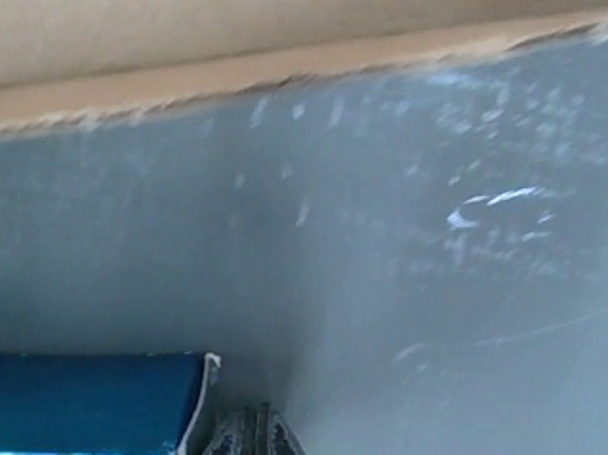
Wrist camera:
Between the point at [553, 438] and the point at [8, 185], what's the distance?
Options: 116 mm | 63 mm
116 mm
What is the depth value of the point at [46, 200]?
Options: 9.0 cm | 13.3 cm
13.3 cm
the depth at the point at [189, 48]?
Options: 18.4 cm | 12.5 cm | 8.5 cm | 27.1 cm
12.5 cm
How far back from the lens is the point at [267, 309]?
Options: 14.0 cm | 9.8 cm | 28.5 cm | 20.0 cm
14.0 cm
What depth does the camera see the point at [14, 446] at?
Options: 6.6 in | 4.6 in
4.6 in
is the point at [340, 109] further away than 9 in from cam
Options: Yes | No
No
